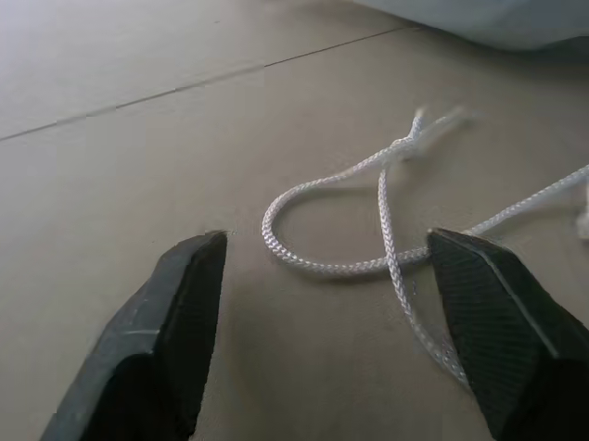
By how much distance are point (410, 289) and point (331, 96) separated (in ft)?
0.336

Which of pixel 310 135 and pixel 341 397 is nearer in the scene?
pixel 341 397

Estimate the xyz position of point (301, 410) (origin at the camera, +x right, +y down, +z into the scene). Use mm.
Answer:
(2, 46, 87)

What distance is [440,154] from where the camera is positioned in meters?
0.145

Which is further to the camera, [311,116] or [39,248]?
[311,116]

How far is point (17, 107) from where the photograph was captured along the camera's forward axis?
0.537 ft

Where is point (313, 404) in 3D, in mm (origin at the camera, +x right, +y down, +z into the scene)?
(4, 45, 88)

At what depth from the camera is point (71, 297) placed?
104 millimetres

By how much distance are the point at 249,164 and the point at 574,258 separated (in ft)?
0.385

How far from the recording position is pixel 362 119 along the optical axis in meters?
0.159

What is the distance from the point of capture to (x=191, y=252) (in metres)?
0.077

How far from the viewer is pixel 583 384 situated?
0.056 meters

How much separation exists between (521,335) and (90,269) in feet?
0.369

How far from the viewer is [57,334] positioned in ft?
0.317

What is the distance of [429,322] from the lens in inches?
3.96

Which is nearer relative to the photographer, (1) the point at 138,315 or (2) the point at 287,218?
(1) the point at 138,315

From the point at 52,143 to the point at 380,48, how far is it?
167mm
